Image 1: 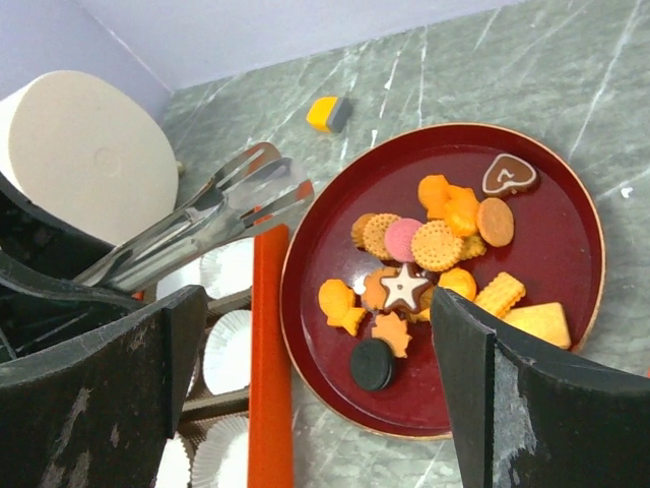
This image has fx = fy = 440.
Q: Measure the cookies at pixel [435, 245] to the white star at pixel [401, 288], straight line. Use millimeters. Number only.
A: 49
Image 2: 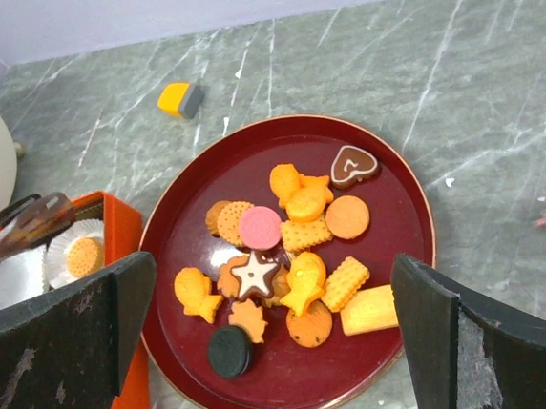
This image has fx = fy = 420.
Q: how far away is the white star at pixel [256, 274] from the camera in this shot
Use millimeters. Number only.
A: 379
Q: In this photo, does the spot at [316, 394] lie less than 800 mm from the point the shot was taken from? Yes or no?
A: yes
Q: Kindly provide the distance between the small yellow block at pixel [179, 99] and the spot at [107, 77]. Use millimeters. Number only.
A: 194
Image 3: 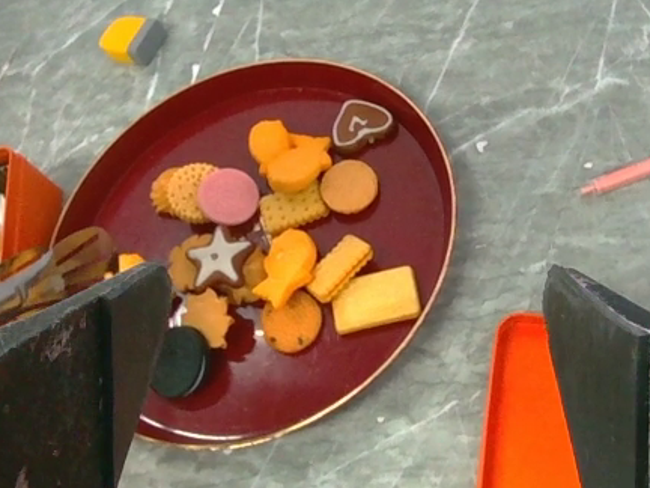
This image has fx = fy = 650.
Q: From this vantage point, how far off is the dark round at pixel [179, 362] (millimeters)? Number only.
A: 429
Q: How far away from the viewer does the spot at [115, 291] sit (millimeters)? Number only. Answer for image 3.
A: 127
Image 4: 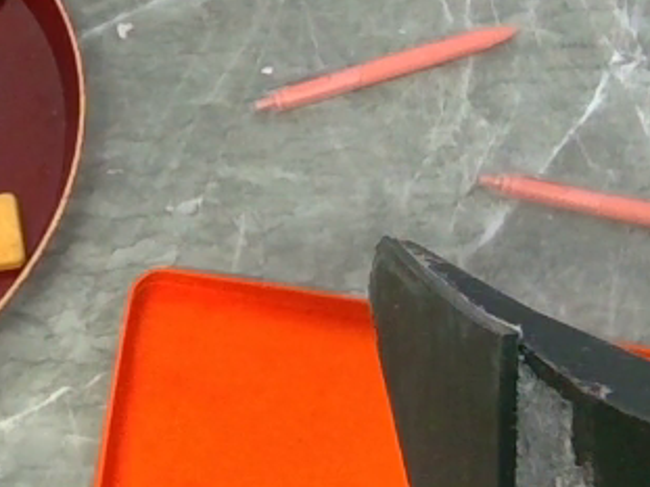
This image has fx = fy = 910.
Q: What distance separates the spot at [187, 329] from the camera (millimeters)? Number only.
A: 395
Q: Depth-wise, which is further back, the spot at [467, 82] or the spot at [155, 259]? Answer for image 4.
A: spot at [467, 82]
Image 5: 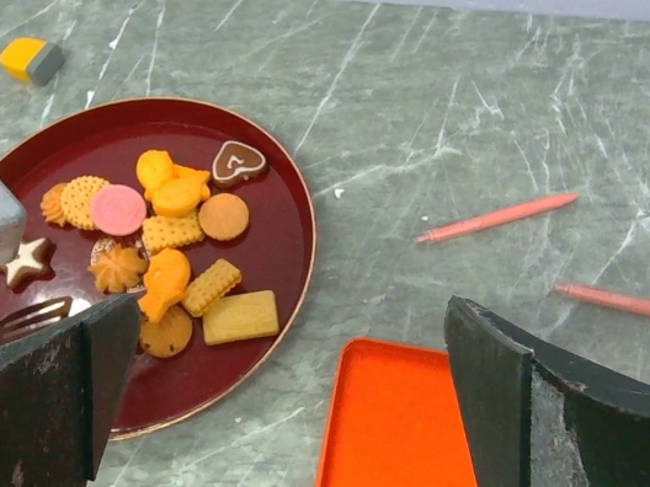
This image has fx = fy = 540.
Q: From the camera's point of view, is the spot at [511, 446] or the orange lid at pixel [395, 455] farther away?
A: orange lid at pixel [395, 455]
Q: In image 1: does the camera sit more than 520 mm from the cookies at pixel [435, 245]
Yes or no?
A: no
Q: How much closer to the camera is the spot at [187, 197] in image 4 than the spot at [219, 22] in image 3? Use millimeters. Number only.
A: 192
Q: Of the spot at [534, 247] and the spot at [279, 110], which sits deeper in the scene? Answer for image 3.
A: spot at [279, 110]
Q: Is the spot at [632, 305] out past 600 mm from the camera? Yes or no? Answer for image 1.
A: no
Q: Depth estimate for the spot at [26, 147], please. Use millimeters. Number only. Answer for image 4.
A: 410
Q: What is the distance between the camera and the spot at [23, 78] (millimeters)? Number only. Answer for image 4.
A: 423
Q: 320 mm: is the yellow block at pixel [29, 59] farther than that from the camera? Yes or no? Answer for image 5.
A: yes
